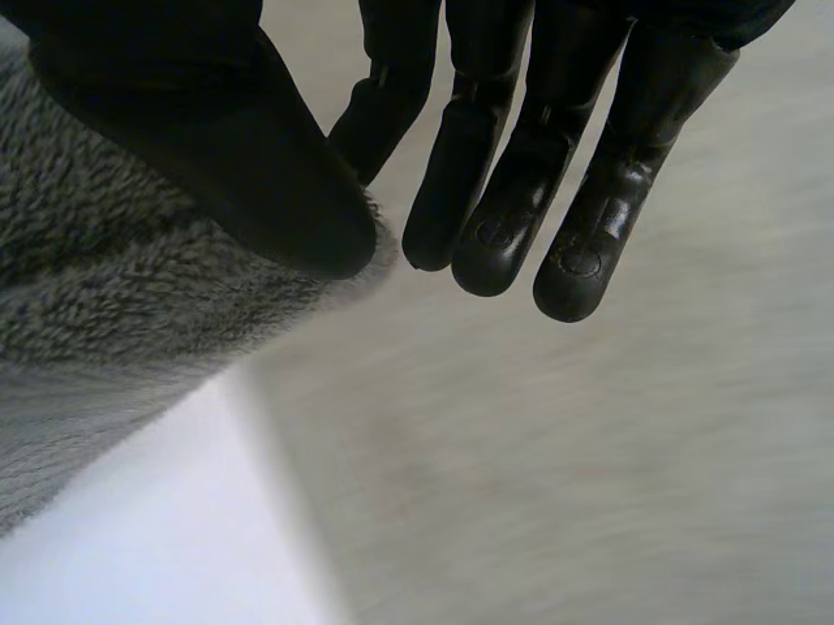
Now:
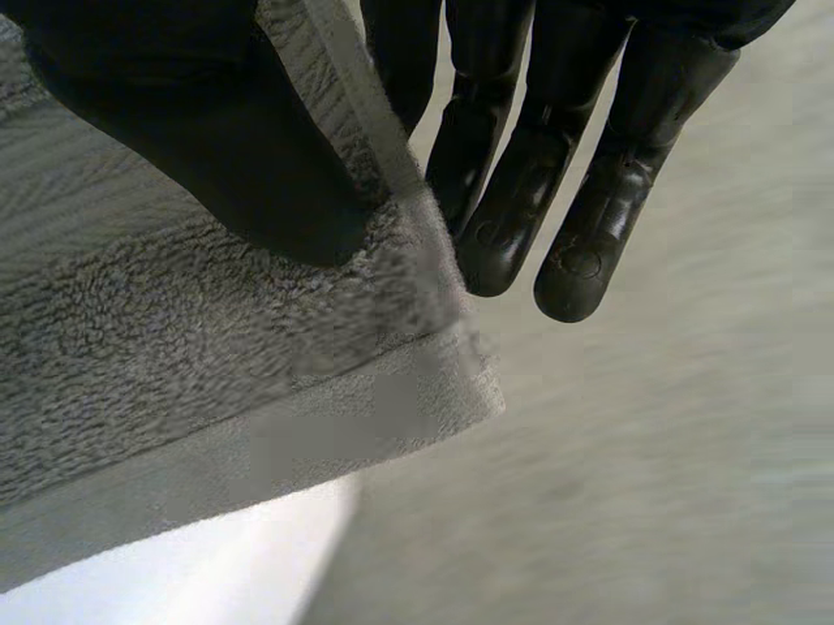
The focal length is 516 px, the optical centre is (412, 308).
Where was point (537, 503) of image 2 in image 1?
out of view
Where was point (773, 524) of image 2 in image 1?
out of view
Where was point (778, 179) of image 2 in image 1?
[714, 380]
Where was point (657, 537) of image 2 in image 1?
out of view
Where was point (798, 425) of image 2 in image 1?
out of view
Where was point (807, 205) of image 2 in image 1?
[745, 402]
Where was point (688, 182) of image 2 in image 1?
[634, 387]
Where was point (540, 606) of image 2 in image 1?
out of view
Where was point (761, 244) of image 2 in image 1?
[712, 441]
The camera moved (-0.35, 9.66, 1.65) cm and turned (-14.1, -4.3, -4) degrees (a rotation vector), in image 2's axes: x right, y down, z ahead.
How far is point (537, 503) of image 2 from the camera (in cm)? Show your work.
Same point in image 1: out of view, so can't triangulate
Depth by eye ≈ 56.0 cm
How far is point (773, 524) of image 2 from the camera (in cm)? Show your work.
Same point in image 1: out of view, so can't triangulate
Depth by eye ≈ 51.5 cm
